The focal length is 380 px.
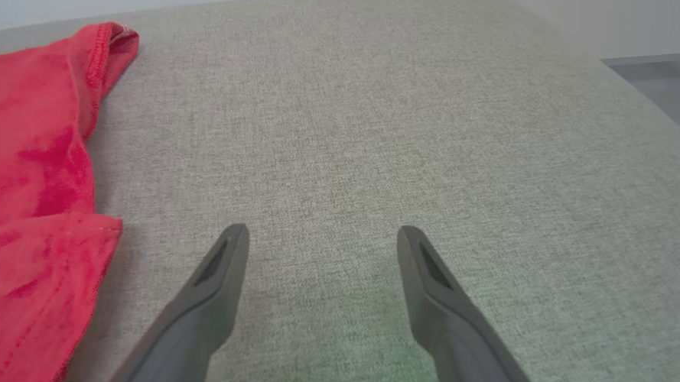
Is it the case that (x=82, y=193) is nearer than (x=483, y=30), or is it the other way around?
(x=82, y=193)

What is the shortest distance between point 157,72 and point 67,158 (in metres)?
0.08

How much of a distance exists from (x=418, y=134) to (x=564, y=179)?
64 millimetres

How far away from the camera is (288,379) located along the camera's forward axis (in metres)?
0.11

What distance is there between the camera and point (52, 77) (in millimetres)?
186

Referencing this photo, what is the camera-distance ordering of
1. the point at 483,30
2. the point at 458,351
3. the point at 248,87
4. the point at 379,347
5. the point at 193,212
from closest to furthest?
1. the point at 458,351
2. the point at 379,347
3. the point at 193,212
4. the point at 248,87
5. the point at 483,30

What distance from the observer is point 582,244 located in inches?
5.68

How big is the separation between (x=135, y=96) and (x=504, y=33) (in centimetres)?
23.7

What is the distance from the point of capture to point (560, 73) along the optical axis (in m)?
0.22

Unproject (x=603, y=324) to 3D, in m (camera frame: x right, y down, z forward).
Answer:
(0.084, 0.043, 0.125)

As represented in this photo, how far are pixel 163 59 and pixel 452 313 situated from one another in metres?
0.22

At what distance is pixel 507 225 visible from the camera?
0.15 meters

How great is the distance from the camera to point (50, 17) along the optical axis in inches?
17.63

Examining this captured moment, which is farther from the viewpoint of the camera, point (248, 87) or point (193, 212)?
point (248, 87)

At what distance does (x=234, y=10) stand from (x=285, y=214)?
19.7 centimetres

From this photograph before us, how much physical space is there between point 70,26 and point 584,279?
341 millimetres

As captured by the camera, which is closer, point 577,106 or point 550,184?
point 550,184

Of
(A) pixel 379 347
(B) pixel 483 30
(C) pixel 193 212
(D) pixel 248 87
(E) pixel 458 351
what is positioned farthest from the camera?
(B) pixel 483 30

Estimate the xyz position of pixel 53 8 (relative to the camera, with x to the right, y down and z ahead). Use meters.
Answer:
(-0.369, -0.234, 0.442)

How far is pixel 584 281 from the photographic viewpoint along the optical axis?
135 mm

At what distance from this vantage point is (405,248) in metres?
0.10

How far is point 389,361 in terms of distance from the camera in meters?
0.12

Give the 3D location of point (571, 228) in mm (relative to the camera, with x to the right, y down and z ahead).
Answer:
(88, 14, 149)
